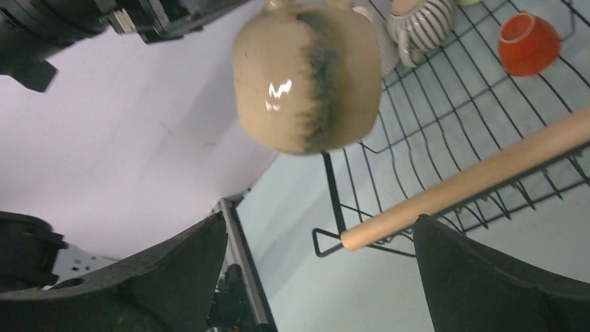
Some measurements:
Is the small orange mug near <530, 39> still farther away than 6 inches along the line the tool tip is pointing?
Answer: yep
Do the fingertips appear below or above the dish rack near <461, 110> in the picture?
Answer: below
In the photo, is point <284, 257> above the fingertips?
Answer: nope
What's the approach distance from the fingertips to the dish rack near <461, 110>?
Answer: 11.7 inches
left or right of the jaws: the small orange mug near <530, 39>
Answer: right
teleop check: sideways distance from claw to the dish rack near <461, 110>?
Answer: 8.0 inches right
